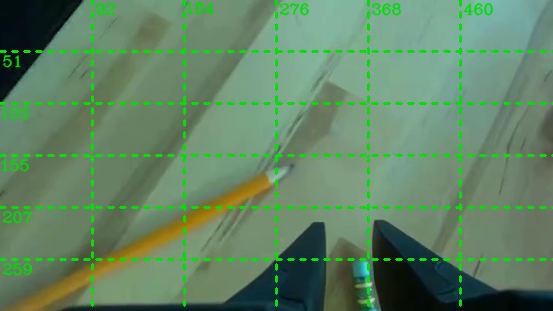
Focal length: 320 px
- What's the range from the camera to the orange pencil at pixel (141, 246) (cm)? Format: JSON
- {"estimate_cm": 14.2}
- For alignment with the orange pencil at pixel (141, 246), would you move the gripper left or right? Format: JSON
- {"estimate": "left"}
